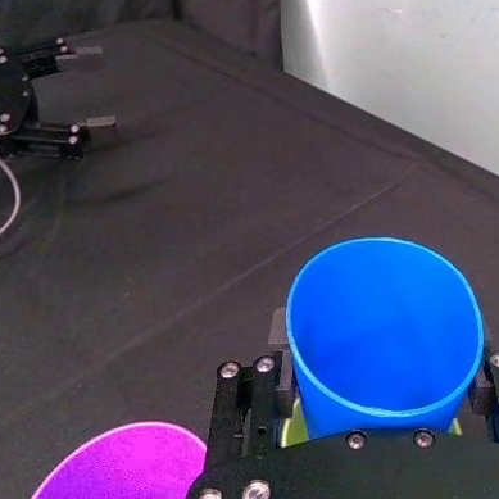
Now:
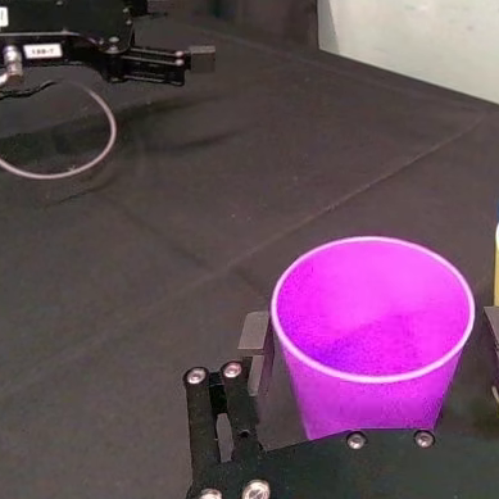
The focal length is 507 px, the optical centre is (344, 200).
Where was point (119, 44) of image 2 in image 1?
[10, 122]
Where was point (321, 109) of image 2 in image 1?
[255, 151]
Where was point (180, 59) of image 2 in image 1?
[74, 136]
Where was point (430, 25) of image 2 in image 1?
[404, 29]
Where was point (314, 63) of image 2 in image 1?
[266, 87]
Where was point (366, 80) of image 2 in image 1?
[311, 111]
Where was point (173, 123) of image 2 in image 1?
[103, 168]
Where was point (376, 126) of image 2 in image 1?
[305, 175]
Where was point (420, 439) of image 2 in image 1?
on the gripper
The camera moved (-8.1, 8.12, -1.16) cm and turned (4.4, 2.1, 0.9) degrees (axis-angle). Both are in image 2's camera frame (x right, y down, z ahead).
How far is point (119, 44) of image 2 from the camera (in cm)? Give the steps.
In image 1: (10, 122)
Lens distortion: small
Without the rotation = (10, 122) rotated by (-4.4, -2.1, -0.9) degrees = (-15, 165)
Disparity in x = -15 − 119 = -134 px
Pixels from centre = -15 − 344 = -359 px
Depth = (focal length × move right − pixels from centre × move ahead) ÷ disparity = (507 × (-8.1) − (-359) × (-1.16)) ÷ (-134) = (-4106.7 − 416.44) ÷ (-134) = -4523.14 ÷ (-134) = 33.8 cm
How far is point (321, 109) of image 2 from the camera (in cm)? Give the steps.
In image 1: (255, 151)
Lens distortion: small
Without the rotation = (255, 151) rotated by (-4.4, -2.1, -0.9) degrees = (236, 191)
Disparity in x = 236 − 321 = -85 px
Pixels from centre = 236 − 344 = -108 px
Depth = (focal length × move right − pixels from centre × move ahead) ÷ disparity = (507 × (-8.1) − (-108) × (-1.16)) ÷ (-85) = (-4106.7 − 125.28) ÷ (-85) = -4231.98 ÷ (-85) = 49.8 cm
